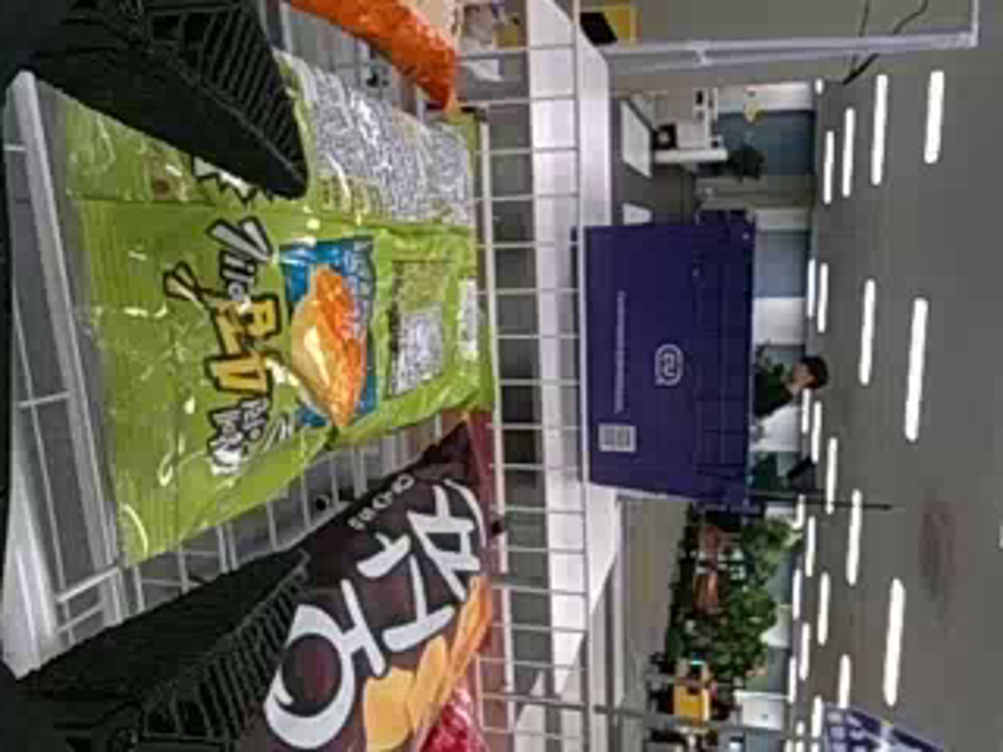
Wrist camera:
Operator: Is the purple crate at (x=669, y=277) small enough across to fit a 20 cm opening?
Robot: No.
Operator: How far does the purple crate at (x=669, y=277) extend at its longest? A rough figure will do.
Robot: 49 cm.
